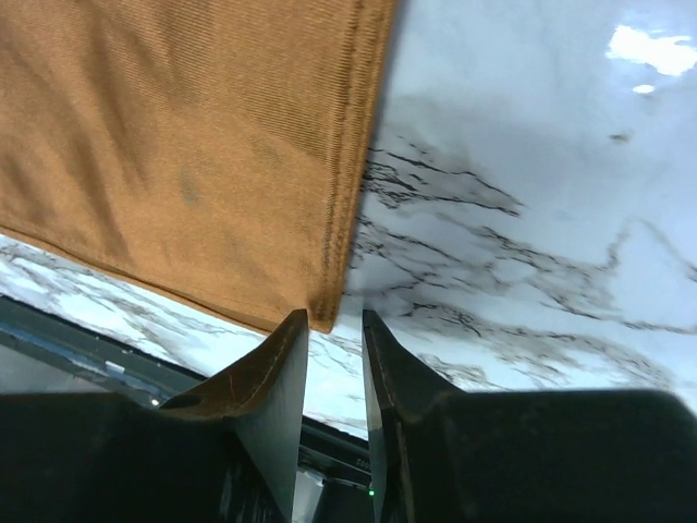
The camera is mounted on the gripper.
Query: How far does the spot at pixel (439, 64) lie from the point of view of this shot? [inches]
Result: It's roughly 3.1 in from the lens.
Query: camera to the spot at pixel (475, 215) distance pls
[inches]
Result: Around 4.0 in.
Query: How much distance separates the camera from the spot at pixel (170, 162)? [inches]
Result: The depth is 4.8 in.
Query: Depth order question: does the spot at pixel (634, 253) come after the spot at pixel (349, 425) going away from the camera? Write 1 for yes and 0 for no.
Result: 0
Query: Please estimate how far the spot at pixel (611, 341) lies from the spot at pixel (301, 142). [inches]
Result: approx 4.0 in
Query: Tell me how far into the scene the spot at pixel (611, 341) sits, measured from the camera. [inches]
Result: That's 4.7 in.
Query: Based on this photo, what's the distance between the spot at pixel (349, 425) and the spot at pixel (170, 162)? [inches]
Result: The distance is about 7.3 in.
